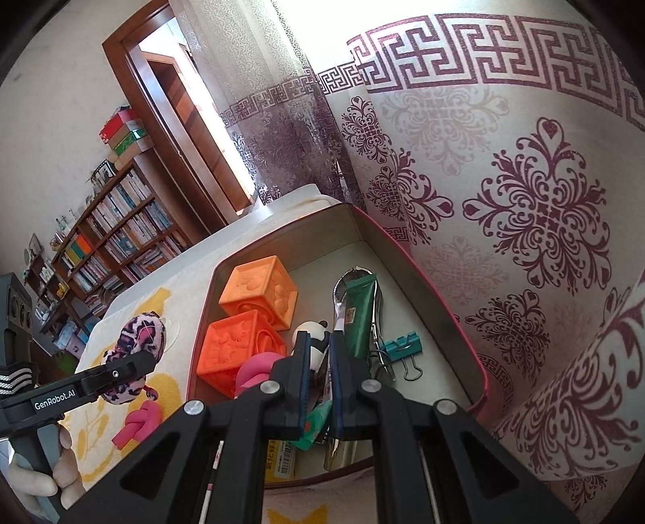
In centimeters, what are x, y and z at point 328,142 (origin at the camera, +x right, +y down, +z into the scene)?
(2.6, -31.4, 52.2)

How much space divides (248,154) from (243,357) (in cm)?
56.4

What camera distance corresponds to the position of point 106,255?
1.39 metres

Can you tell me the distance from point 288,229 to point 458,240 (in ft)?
0.60

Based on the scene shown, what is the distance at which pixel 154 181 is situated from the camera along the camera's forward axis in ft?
3.79

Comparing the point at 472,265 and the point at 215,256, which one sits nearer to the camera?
the point at 472,265

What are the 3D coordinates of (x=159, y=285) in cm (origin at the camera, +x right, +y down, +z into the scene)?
(-37.9, 2.4, 50.5)

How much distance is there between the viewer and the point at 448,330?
125mm

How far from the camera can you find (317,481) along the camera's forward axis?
7.9 centimetres

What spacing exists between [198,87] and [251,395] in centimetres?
322.5

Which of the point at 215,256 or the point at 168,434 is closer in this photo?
the point at 168,434

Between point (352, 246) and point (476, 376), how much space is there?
0.22 metres

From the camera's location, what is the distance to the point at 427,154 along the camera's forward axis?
151 mm

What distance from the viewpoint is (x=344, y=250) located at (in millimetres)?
295

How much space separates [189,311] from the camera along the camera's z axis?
0.35 m

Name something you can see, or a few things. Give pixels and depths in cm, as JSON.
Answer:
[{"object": "knotted pink curler", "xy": [139, 423], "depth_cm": 19.0}, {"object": "green tube", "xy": [361, 315], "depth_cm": 15.0}, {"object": "toothpaste tube", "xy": [317, 423], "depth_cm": 11.8}, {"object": "teal binder clip", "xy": [403, 349], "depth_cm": 16.1}]

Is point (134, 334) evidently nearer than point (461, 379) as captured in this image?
No

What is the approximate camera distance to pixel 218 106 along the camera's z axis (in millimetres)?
486
